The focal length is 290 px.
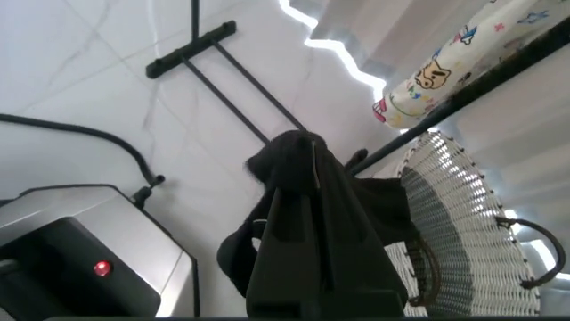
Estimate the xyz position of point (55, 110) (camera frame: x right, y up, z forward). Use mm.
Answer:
(-672, 145, 834)

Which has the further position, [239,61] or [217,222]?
[239,61]

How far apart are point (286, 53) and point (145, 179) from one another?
709 mm

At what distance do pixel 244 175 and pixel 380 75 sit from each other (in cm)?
68.8

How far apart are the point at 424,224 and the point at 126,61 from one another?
107.6 centimetres

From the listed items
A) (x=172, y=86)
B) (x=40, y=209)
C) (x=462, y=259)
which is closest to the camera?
(x=40, y=209)

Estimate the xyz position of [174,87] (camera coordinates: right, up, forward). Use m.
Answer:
(-0.374, 0.243, 0.975)

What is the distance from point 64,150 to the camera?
80.4 centimetres

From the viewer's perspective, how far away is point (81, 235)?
544mm

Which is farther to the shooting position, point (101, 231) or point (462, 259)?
point (462, 259)

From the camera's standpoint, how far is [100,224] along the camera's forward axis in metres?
0.56

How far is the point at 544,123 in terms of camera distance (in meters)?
0.90

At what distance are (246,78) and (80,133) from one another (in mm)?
561

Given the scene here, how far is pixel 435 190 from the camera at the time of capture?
2.557ft

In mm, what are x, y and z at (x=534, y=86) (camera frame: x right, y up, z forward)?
(753, 220, 856)

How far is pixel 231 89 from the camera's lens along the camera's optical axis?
1.03 m

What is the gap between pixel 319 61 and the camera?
1185mm

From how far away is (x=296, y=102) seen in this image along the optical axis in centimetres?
109.5

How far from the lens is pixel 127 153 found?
856mm

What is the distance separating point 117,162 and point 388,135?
963 mm

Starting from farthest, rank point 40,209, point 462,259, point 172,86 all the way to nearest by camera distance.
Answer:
point 172,86 → point 462,259 → point 40,209

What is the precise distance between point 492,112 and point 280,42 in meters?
0.82

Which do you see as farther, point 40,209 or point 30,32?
point 30,32
